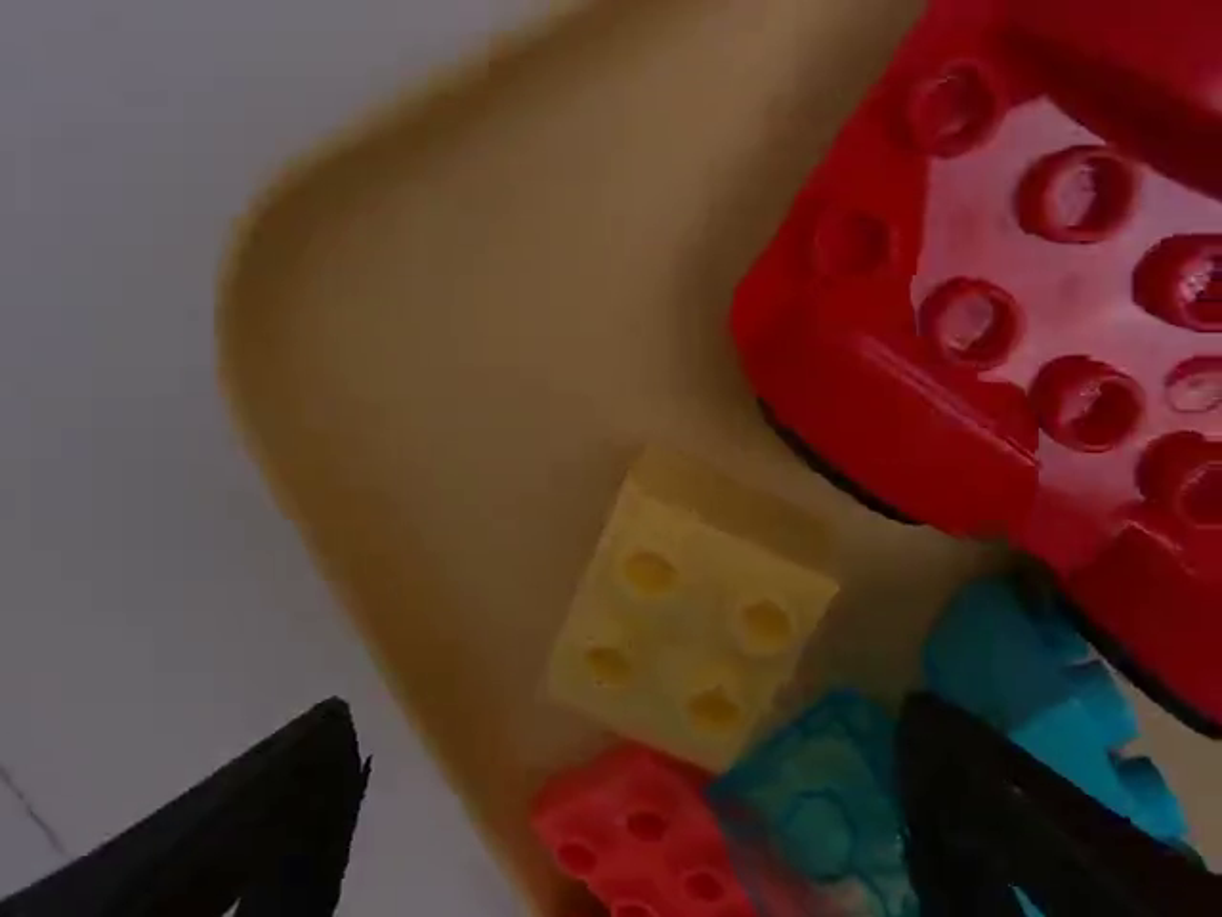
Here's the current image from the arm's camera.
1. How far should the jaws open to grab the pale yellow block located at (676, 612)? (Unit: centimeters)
3.4
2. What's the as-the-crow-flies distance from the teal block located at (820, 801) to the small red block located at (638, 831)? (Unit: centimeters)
3.3
